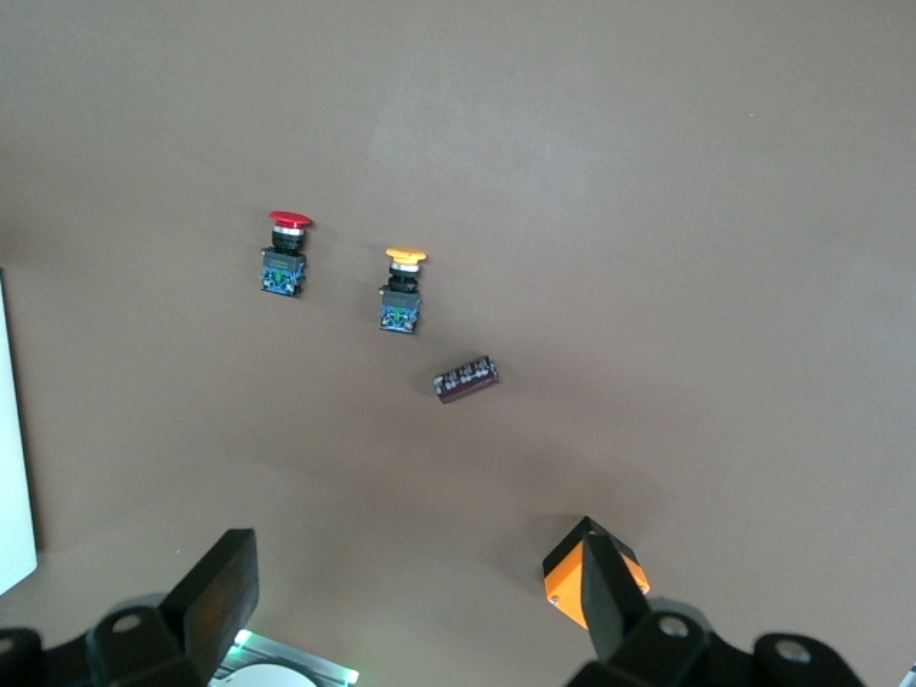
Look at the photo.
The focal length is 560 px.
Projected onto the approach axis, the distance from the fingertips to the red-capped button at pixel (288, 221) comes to 382mm.
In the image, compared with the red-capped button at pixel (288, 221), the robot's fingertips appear lower.
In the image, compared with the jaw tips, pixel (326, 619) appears lower.
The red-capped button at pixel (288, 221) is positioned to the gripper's left.
